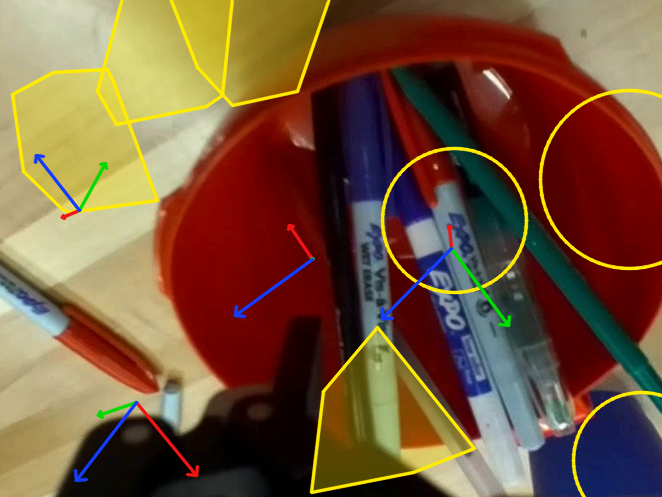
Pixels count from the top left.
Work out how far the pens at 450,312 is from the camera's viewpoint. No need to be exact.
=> Approximately 213 mm
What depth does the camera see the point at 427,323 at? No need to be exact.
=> Approximately 243 mm
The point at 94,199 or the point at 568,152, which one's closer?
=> The point at 568,152
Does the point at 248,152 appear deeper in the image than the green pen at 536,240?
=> Yep
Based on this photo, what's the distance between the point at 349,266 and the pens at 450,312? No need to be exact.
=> Approximately 36 mm
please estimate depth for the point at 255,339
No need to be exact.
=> Approximately 220 mm
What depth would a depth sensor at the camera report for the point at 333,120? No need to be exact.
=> Approximately 208 mm
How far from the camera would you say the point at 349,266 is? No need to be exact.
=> Approximately 210 mm
